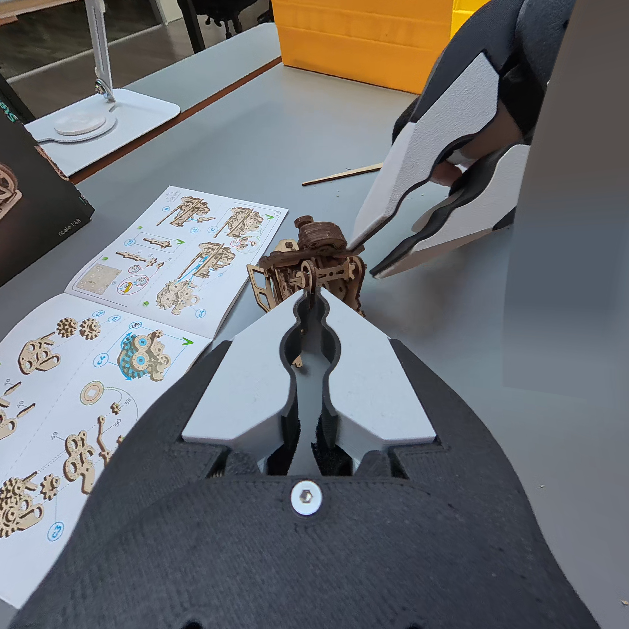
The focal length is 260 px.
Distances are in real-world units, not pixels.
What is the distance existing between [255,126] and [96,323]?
0.319m

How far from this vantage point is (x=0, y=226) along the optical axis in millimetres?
209

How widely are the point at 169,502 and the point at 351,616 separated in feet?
0.117

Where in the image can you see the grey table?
(425,356)

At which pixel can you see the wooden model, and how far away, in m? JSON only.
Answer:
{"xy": [308, 269], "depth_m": 0.150}

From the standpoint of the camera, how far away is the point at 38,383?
6.84 inches

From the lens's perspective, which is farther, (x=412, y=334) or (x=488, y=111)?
(x=412, y=334)

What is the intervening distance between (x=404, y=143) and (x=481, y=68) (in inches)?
1.78

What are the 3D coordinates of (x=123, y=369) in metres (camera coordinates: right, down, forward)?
(-0.126, 0.037, 0.175)

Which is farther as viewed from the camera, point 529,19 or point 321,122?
point 321,122

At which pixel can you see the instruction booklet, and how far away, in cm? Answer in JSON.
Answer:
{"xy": [143, 293], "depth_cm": 21.3}

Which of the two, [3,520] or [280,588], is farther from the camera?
[3,520]

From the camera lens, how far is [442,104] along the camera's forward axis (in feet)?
0.400

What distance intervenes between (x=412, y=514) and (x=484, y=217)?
5.54 inches

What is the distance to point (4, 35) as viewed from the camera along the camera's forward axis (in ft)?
10.485

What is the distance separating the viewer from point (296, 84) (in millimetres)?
428

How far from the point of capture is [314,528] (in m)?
0.046

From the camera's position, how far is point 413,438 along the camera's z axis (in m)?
0.064

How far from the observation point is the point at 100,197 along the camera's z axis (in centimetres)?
28.6

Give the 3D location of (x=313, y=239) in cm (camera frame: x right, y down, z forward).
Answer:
(-0.1, -4.3, 15.1)
